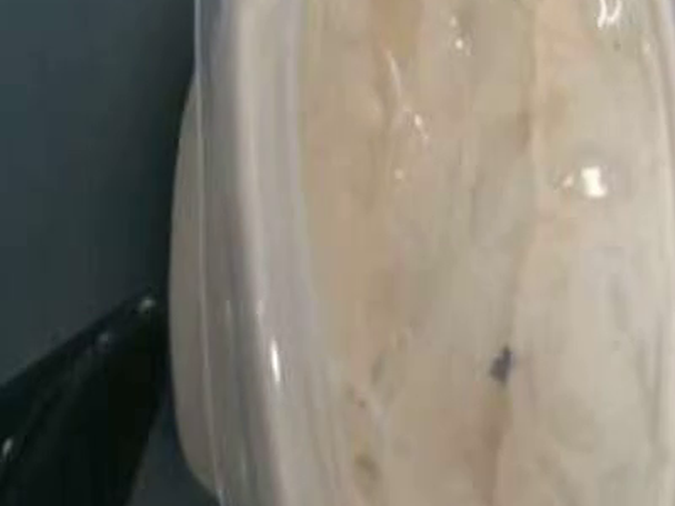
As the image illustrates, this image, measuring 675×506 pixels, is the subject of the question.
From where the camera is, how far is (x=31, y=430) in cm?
9.1

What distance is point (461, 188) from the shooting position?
0.187 m

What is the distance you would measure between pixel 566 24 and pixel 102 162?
0.121m

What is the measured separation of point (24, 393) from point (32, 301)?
0.122ft

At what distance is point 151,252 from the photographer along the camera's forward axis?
0.494 ft

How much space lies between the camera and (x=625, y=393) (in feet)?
0.585

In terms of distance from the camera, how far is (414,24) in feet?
0.596

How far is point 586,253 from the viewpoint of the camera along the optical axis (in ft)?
0.638

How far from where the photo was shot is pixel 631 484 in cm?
16.6

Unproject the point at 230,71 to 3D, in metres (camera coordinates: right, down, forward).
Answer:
(-0.011, -0.014, 0.087)

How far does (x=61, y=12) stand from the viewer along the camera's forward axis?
0.479 ft

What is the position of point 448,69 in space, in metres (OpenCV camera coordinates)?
(0.026, -0.032, 0.189)

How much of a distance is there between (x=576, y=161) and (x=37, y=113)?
127mm

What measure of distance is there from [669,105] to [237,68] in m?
0.155

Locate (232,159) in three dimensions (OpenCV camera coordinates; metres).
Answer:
(-0.011, -0.007, 0.086)

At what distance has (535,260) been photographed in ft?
0.633
